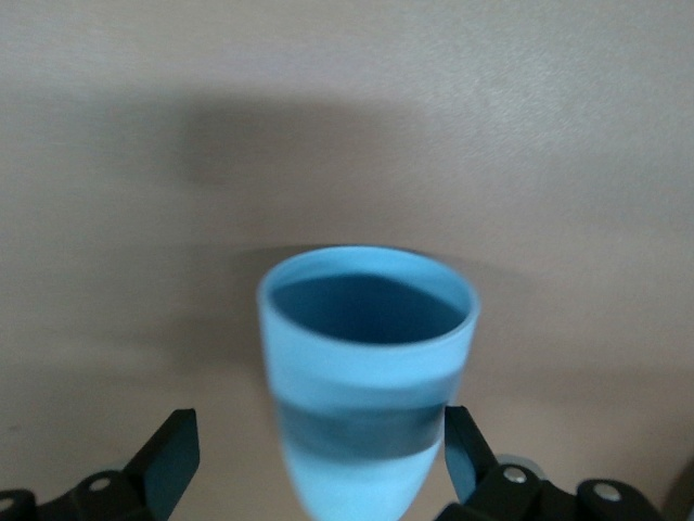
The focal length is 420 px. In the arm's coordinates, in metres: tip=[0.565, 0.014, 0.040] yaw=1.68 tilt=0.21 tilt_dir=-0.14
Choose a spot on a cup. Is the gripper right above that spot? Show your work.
Cup: pixel (369, 369)
Where the gripper would land: (322, 415)
Gap right in the picture ≈ 0.018 m
Gap up in the picture ≈ 0.034 m
Picture right, in the arm's axes = (cos(yaw), sin(yaw)) = (cos(1.68), sin(1.68)) = (-0.109, 0.994)
Picture up, in the arm's axes = (-sin(yaw), cos(yaw)) = (-0.994, -0.109)
Move = gap right × picture right + gap up × picture up = 0.018 × (-0.109, 0.994) + 0.034 × (-0.994, -0.109) = (-0.036, 0.014) m
Target = tip + move = (0.565, 0.014) + (-0.036, 0.014) = (0.529, 0.028) m
Distance to move = √((-0.036)² + 0.014²) = 0.039 m
Lined up (within 0.02 m)? 0.039 ≥ 0.02, so no
